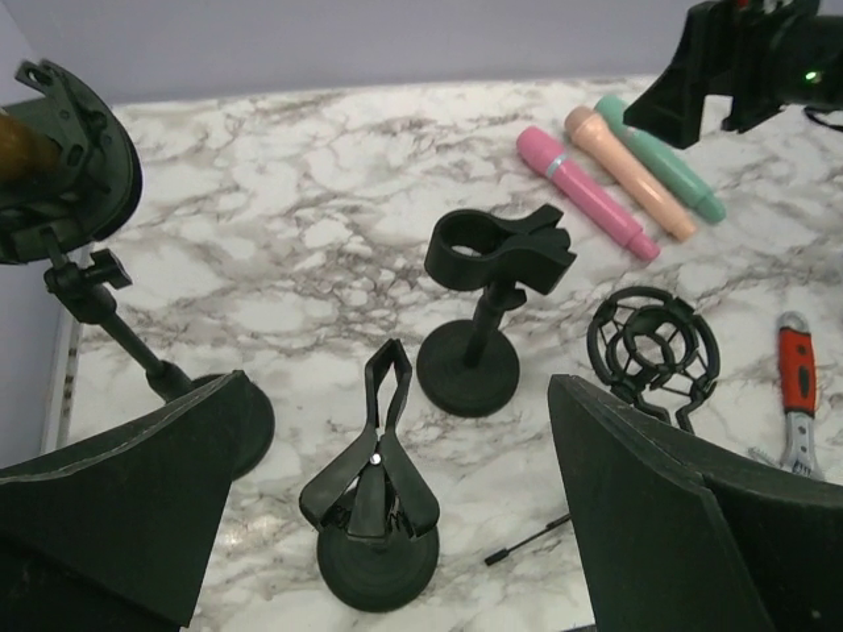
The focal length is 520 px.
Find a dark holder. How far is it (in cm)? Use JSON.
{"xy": [376, 523], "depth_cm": 18.3}
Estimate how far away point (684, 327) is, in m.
0.364
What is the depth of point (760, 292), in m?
0.634
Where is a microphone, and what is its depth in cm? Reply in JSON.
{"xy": [586, 128], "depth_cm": 68.9}
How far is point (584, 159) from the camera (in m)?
0.715
